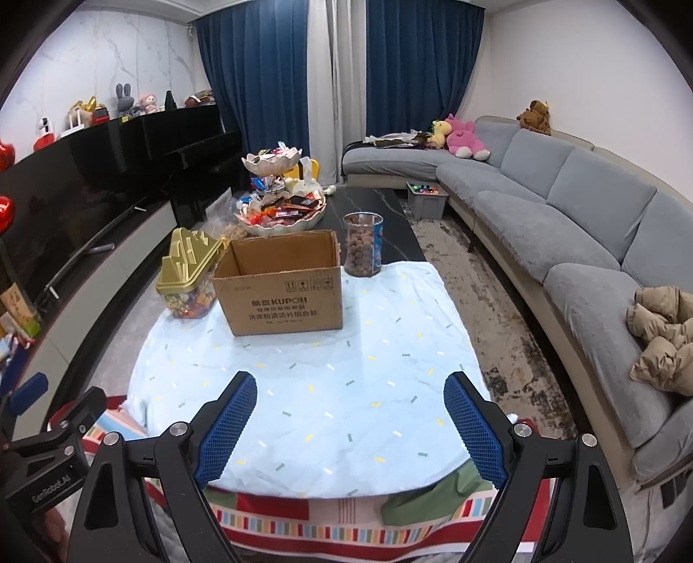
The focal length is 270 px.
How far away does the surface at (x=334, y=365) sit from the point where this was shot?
47.1cm
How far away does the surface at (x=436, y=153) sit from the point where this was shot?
200.5cm
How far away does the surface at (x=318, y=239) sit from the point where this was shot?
55.7cm
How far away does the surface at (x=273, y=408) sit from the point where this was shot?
40.3cm
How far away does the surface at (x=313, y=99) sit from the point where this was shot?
209.3cm
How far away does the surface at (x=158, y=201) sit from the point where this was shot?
152.1cm
